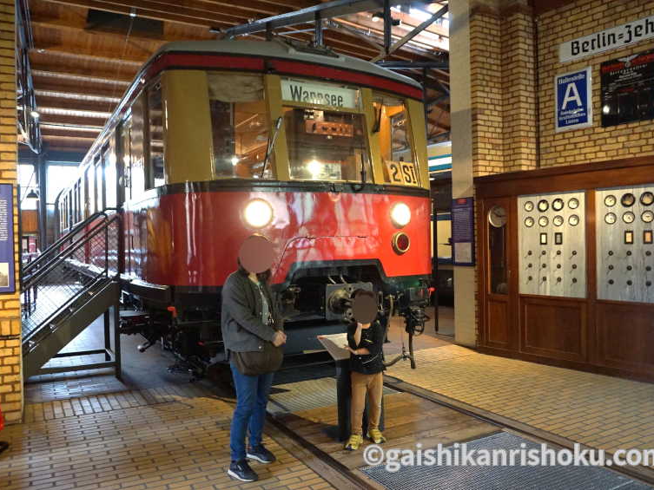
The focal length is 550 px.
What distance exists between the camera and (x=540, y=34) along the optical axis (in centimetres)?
732

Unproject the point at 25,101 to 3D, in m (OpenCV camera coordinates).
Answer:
(-5.86, -2.80, 10.62)

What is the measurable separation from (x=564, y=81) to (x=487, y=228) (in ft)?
7.00

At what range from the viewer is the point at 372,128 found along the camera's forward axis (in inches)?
213

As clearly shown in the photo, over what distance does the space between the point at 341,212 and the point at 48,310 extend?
4.27 meters

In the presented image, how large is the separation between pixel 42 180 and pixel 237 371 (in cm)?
2143

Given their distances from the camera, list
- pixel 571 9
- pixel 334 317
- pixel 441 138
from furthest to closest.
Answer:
pixel 441 138, pixel 571 9, pixel 334 317

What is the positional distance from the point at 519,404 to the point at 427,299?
4.61 feet

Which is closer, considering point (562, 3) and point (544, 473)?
point (544, 473)

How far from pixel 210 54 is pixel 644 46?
4827 mm

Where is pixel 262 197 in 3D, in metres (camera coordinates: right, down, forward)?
(-0.55, -0.41, 4.71)

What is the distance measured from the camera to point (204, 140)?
15.2 feet

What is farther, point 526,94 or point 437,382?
point 526,94

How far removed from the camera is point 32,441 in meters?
4.15

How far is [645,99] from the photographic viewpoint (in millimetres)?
6213

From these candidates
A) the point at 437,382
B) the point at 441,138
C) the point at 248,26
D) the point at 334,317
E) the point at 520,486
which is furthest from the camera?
the point at 441,138

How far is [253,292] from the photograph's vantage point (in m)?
3.47

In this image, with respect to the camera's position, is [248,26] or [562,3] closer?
[562,3]

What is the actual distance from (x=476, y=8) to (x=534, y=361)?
459cm

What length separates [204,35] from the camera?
9.97m

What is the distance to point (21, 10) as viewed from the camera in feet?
26.0

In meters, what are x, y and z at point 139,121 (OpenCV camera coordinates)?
(-1.85, -1.22, 5.41)

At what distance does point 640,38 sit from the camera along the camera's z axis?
20.4ft
